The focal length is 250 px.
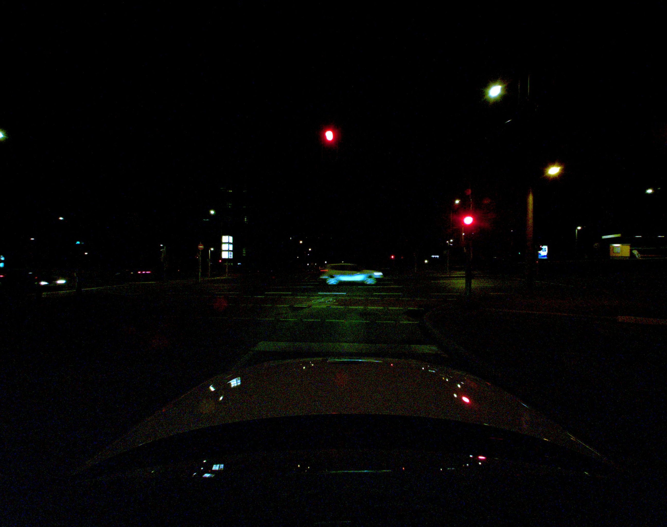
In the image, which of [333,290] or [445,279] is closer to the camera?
[333,290]

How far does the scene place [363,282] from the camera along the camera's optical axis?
17.8 metres

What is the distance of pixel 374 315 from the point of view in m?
7.64

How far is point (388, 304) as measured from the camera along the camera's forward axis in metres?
9.87

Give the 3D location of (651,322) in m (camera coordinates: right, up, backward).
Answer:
(7.05, -1.34, -5.61)

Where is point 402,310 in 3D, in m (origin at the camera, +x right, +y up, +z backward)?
(2.18, -1.62, -8.54)

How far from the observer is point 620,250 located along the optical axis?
31704 mm

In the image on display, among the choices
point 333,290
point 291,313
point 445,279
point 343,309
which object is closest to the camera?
point 291,313

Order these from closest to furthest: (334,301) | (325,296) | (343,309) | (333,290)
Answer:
(343,309), (334,301), (325,296), (333,290)

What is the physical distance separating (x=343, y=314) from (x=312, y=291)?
21.9 feet

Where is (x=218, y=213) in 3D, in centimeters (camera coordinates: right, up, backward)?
(-2875, 1151, -6006)

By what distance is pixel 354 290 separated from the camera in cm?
1470

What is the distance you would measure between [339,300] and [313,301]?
114 cm

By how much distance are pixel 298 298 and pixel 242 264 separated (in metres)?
47.5

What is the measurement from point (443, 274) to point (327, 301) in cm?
1972

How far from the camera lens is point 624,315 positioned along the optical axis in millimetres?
6343

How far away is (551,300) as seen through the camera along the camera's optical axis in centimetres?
906

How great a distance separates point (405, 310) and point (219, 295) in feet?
30.9

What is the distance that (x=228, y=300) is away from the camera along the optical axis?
10.8 meters

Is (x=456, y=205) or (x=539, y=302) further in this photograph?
(x=456, y=205)

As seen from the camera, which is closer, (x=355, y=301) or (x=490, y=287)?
(x=355, y=301)

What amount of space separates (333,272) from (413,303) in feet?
28.7

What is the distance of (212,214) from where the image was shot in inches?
2368
